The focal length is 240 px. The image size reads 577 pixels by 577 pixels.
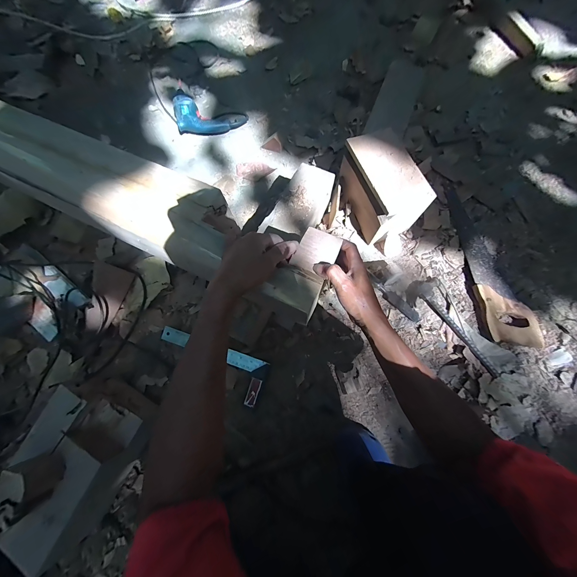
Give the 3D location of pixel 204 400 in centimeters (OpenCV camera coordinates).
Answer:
(-9.0, 12.1, 26.2)

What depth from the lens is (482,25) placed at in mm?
968

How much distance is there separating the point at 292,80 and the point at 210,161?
47.5cm

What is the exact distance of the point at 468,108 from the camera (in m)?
0.865

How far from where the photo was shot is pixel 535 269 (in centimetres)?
67.8

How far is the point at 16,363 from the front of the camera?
64.8 centimetres

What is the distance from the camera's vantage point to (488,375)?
58.7cm

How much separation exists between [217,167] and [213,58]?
514mm

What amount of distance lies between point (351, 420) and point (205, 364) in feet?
1.488

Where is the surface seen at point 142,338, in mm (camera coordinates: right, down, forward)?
(-392, 133, 653)

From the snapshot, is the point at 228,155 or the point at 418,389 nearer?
the point at 418,389

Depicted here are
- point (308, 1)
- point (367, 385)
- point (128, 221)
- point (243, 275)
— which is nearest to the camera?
point (243, 275)

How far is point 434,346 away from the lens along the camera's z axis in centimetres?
62.5

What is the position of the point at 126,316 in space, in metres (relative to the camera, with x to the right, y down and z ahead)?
(-0.454, 0.079, 0.682)

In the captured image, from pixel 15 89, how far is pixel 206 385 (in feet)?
4.655

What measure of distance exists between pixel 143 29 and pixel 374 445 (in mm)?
1666

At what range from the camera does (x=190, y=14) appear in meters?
1.020

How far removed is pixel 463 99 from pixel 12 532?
158.3 centimetres

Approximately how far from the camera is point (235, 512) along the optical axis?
524mm

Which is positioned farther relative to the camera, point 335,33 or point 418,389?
point 335,33

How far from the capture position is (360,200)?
2.253 feet

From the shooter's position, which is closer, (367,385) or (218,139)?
(367,385)

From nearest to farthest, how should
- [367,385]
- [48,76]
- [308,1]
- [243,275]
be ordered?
[243,275]
[367,385]
[48,76]
[308,1]
